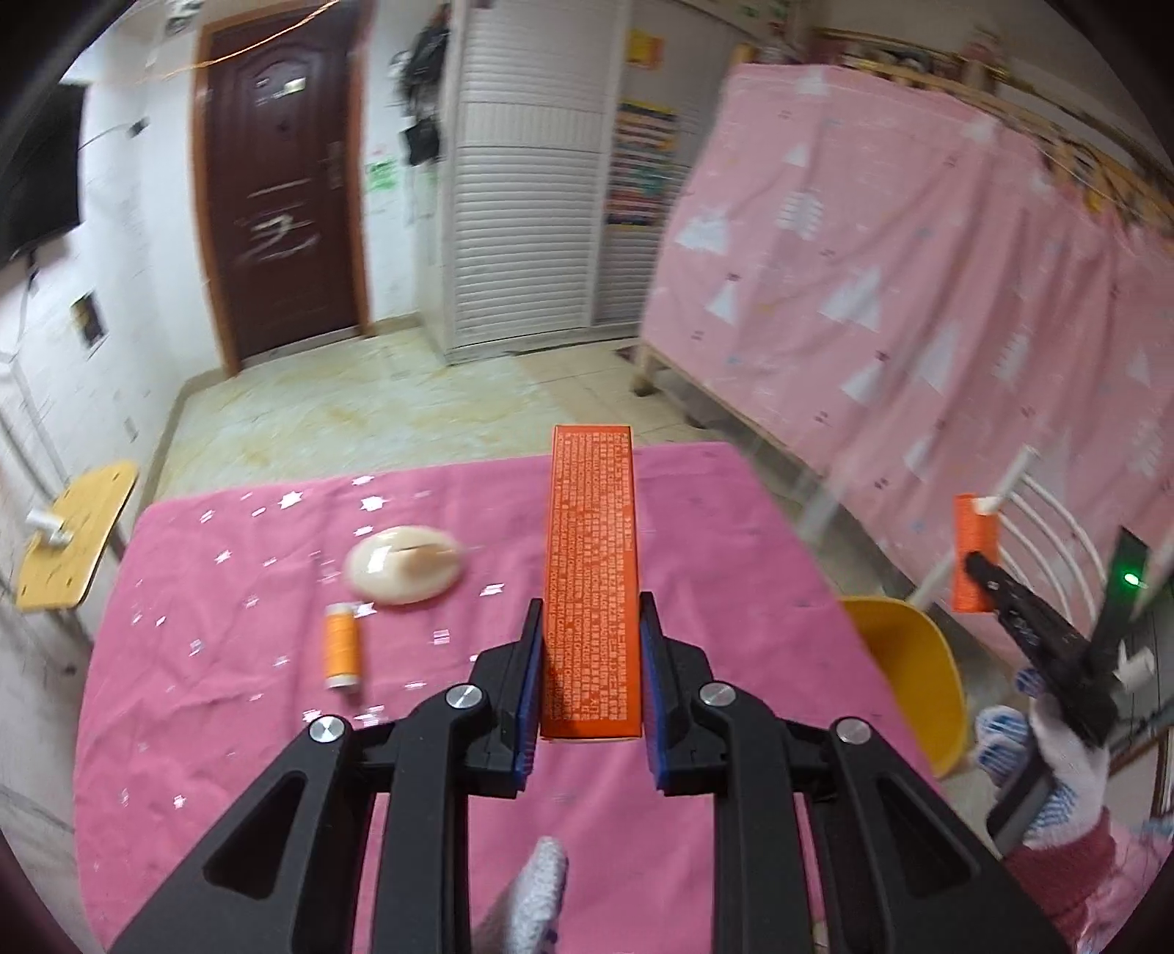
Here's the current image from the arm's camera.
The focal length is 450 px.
* **the cream round brush range from camera:** 0.266 m
* **closer: the bin or the long orange box:** the long orange box
* **the long orange box real width:** 0.024 m
